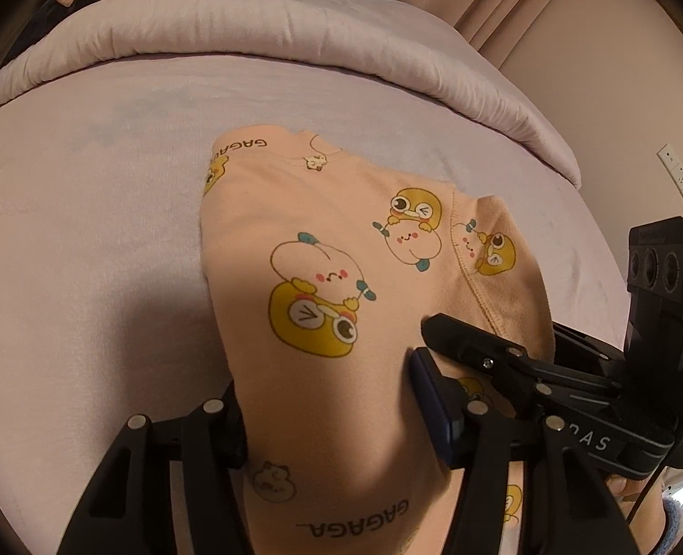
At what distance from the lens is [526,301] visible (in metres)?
0.14

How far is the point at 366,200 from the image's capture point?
151mm

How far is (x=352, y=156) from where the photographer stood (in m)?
0.16

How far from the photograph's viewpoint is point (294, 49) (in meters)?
0.20

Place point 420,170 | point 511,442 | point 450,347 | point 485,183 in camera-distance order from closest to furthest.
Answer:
point 511,442 < point 450,347 < point 420,170 < point 485,183

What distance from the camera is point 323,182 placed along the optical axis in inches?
5.58

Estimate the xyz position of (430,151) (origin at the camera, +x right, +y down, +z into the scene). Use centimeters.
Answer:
(8.1, -11.7, 22.5)

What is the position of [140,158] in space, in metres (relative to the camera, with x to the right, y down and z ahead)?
(-0.115, -0.068, 0.114)

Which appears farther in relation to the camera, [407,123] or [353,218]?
[407,123]

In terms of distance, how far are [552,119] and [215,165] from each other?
4.122 ft

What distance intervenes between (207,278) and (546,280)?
0.923 feet

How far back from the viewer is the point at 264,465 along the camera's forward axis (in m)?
0.07

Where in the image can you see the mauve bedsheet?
(100, 268)

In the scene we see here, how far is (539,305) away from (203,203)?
193 mm

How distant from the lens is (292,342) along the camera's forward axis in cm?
8.7

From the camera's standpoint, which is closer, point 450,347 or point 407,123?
point 450,347

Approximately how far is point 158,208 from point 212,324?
6.2 cm

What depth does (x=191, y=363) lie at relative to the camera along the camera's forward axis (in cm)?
9.1
